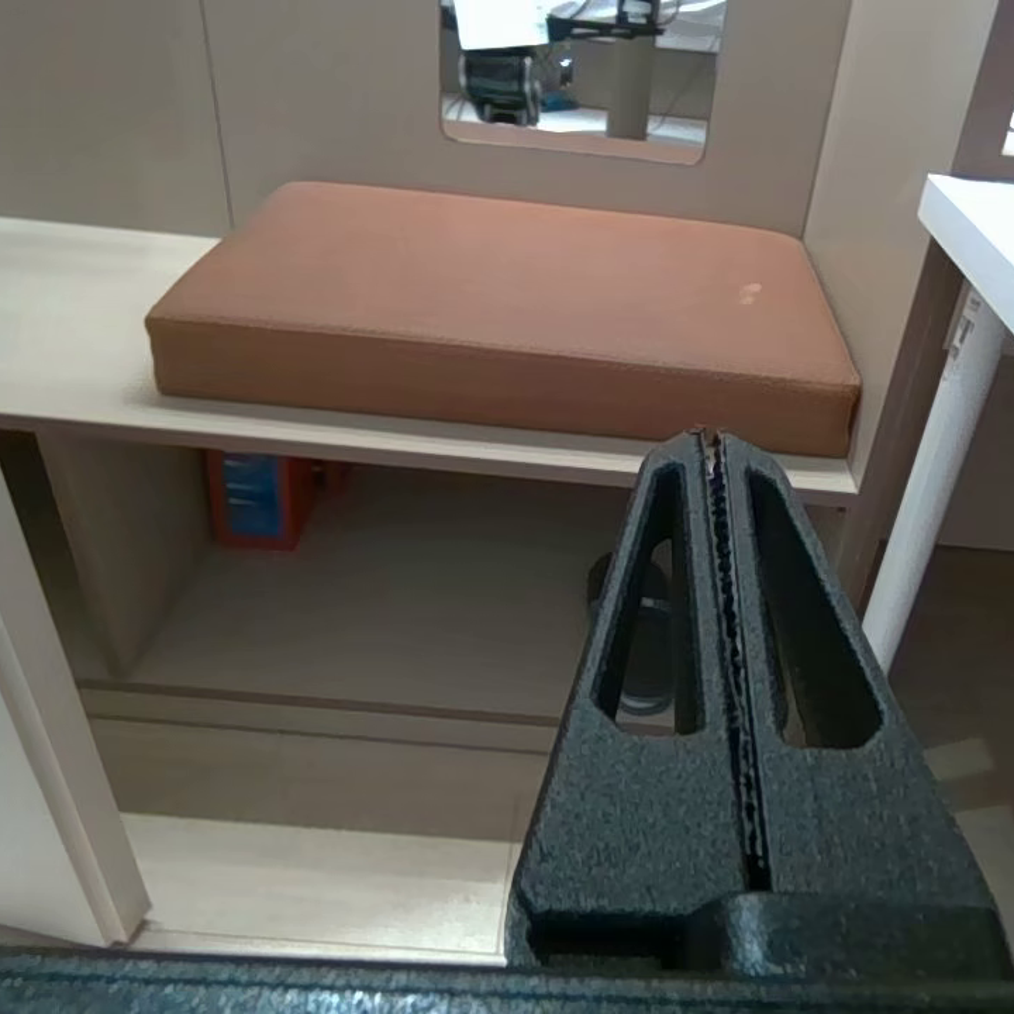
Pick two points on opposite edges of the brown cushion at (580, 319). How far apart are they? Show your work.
True span: about 66.4 cm
Endpoints: (177, 281), (843, 345)
Span in pixels = sqrt((843 - 177)^2 + (345 - 281)^2) = 669 px
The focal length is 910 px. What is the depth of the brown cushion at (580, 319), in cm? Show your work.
Depth = focal length * true span / span in pixels = 910 * 66.4 / 669 = 90.3 cm
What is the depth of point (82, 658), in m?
1.044
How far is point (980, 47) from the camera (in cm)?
64.2
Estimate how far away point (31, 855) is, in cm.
77.5
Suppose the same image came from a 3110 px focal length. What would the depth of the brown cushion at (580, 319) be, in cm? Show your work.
Depth = focal length * true span / span in pixels = 3110 * 66.4 / 669 = 308.7 cm
